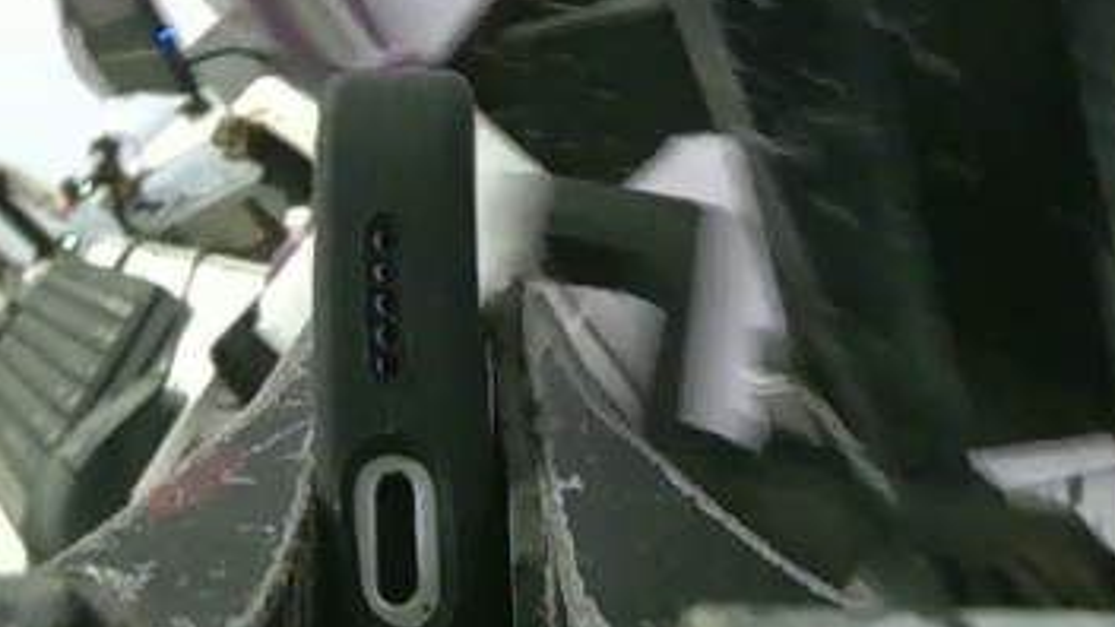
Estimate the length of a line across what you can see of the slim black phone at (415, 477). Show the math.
Real span ~ 1.3 cm
Endpoints: (314, 480), (504, 476)
Span in pixels = sqrt((504 - 314)**2 + (480 - 476)**2) = 190 px
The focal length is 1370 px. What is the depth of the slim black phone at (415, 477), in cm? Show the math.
Depth = focal length * real span / span in pixels = 1370 * 1.3 / 190 = 9.4 cm
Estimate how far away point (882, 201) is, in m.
0.182
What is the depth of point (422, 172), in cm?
10.8
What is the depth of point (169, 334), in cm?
71.9
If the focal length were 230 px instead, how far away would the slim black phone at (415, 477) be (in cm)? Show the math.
Depth = focal length * real span / span in pixels = 230 * 1.3 / 190 = 1.6 cm
